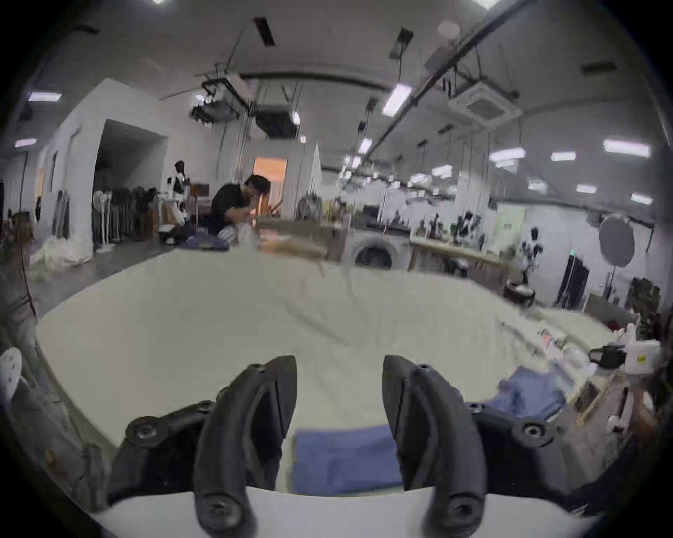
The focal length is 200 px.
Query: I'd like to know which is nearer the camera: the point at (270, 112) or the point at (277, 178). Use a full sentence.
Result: Of the point at (270, 112) and the point at (277, 178), the one in front from the camera's view is the point at (270, 112).
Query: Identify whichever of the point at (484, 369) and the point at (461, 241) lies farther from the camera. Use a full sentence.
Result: Looking at the point at (484, 369) and the point at (461, 241), the one further back is the point at (461, 241).
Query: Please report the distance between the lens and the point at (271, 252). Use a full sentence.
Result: The range from the camera to the point at (271, 252) is 1.96 meters.
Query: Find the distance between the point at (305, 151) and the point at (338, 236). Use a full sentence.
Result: The distance from the point at (305, 151) to the point at (338, 236) is 5.46 meters.
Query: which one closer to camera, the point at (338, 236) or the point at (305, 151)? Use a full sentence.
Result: Out of the point at (338, 236) and the point at (305, 151), closest to the camera is the point at (338, 236).
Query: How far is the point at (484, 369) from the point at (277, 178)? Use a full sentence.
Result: distance from the point at (484, 369) to the point at (277, 178) is roughly 6.90 meters
